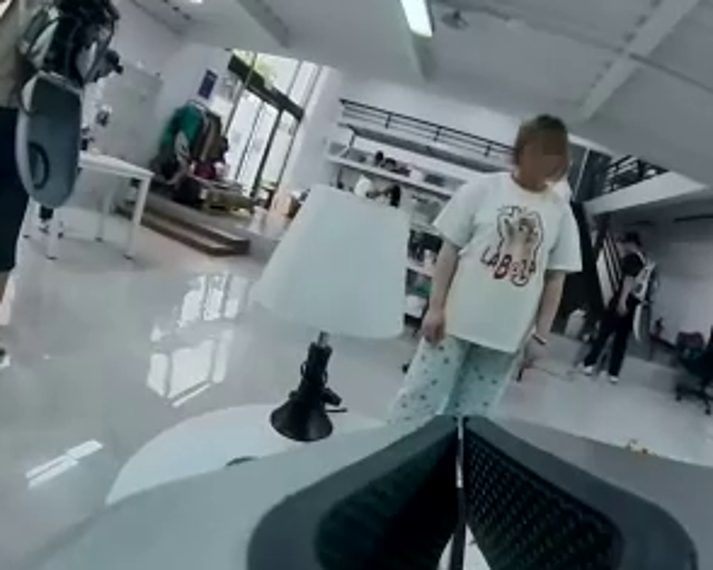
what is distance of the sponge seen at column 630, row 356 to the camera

sponge not found

